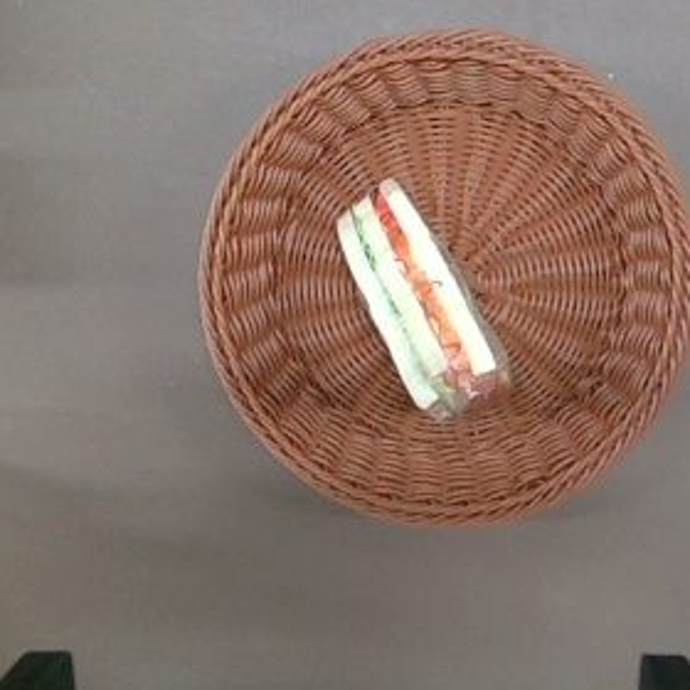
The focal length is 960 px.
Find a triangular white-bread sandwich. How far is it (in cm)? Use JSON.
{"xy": [447, 356], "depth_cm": 50.3}
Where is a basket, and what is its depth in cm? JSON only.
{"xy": [545, 188], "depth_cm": 59.0}
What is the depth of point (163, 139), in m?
0.602
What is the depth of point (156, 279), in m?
0.620
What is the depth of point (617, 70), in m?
0.591
